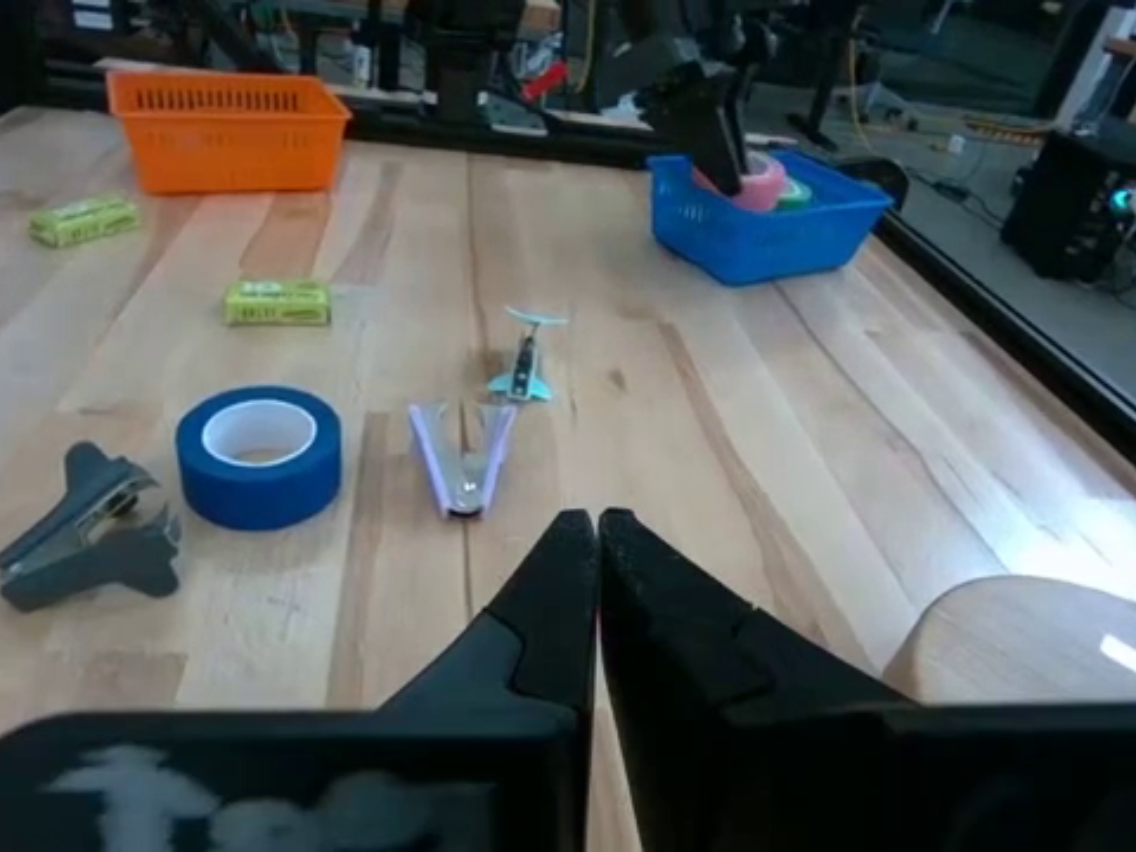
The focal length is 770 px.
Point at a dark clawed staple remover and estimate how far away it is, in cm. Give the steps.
Location: (86, 533)
Edges: (76, 444), (92, 588)
Apparent size = √((92 - 76)² + (588 - 444)²) = 145 px
Actual size ≈ 5.0 cm
Distance from the camera = focal length · actual size / apparent size = 770 · 5.0 / 145 = 26.6 cm
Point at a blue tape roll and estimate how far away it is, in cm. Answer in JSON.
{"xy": [259, 455], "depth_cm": 29.4}
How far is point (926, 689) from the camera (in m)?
0.229
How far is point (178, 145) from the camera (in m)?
0.506
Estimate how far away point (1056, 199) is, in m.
3.022
